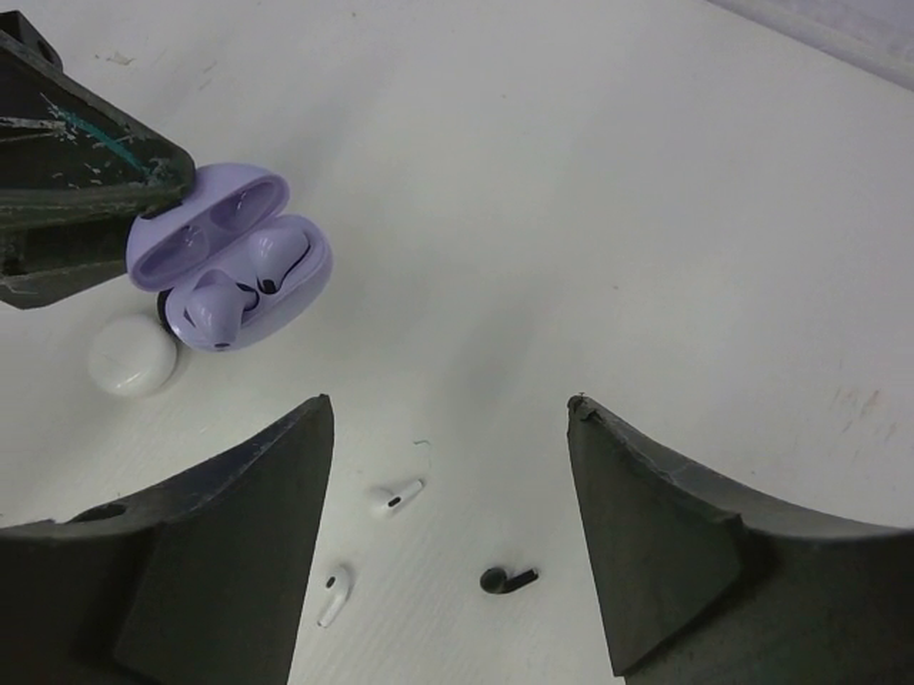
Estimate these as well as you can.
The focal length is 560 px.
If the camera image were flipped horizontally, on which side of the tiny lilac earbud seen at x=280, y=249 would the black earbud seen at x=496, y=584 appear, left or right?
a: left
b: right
a
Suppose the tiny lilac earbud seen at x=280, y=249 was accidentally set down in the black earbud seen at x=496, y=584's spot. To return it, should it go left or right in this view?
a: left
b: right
a
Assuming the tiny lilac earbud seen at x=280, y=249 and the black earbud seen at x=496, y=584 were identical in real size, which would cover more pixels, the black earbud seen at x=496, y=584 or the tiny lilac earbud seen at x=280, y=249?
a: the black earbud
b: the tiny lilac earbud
b
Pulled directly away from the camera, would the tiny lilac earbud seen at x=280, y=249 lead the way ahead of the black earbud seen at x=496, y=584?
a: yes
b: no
b
